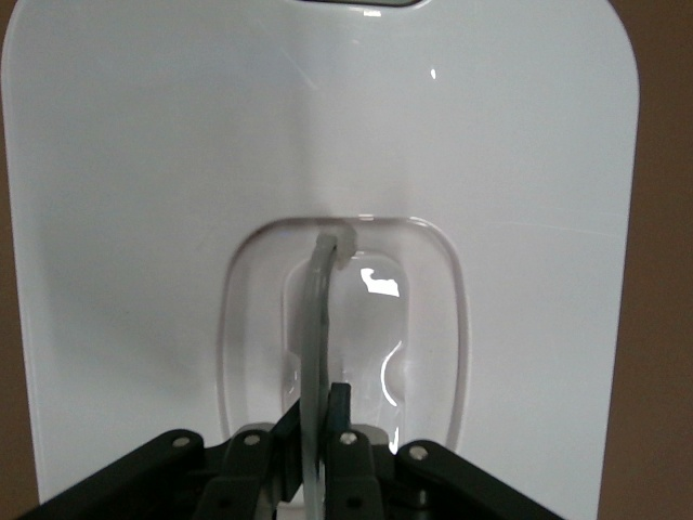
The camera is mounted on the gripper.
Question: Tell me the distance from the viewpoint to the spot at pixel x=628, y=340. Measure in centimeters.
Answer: ~18.6 cm

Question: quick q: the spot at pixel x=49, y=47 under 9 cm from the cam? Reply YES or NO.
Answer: NO

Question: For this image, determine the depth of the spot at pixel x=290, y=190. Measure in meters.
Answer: ~0.151 m

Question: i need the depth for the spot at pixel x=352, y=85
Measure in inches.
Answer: ~5.8 in

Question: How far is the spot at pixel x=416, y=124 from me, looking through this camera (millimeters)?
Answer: ~152 mm

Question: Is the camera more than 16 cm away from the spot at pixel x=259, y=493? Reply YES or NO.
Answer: NO

